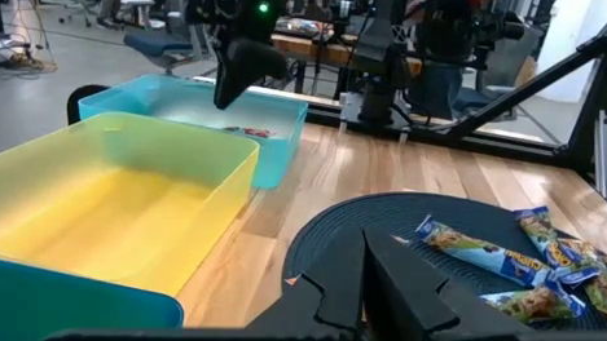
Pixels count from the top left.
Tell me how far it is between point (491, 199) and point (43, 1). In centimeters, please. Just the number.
560.2
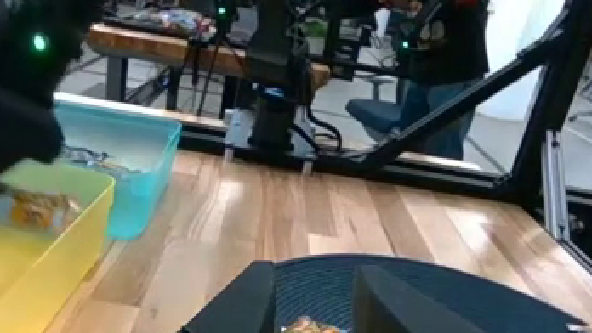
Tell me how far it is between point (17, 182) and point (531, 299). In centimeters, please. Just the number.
48.9
